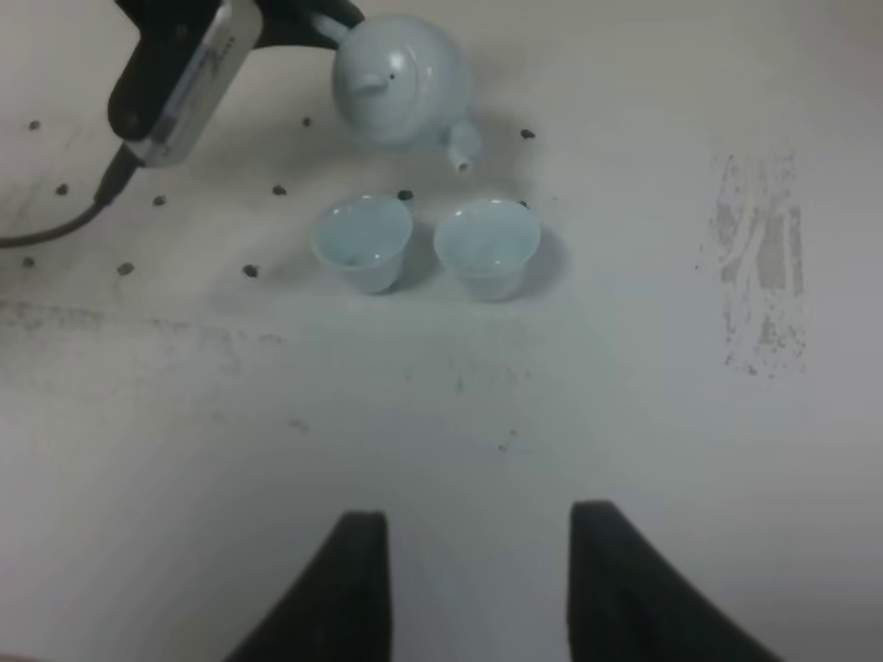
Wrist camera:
Prompt: Alignment to the blue porcelain teapot near x=402, y=82, two components please: lateral and vertical.
Response: Needs 2.2 centimetres left and 3.2 centimetres up to point at the blue porcelain teapot near x=402, y=82.

Prompt: Distance the end effector must still advance to draw level with the blue porcelain teapot near x=402, y=82?
Response: The blue porcelain teapot near x=402, y=82: 33.4 centimetres.

